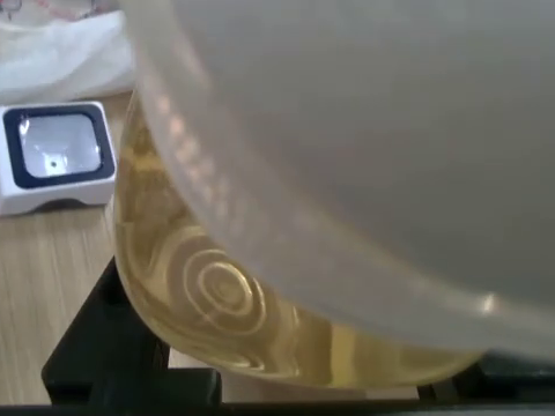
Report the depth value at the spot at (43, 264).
Somewhere near 35.9 cm.
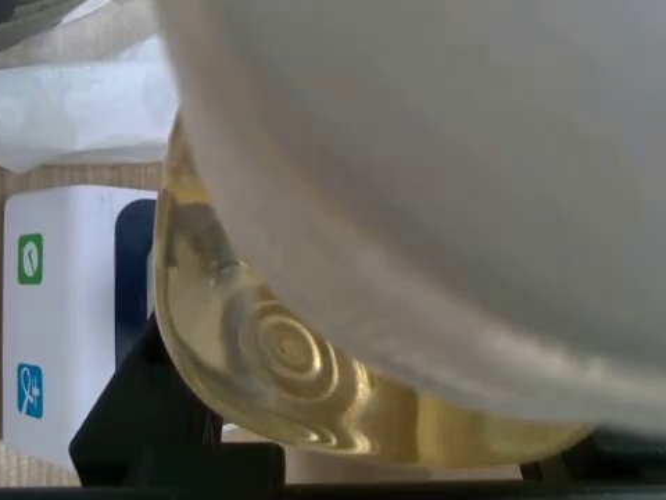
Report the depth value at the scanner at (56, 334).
Somewhere near 14.4 cm.
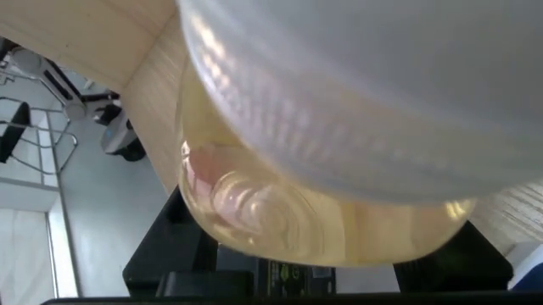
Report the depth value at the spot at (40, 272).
Somewhere near 182.4 cm.
